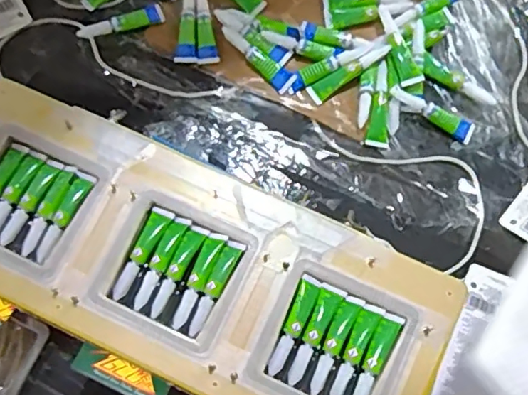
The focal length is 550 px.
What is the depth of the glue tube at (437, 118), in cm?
50.0
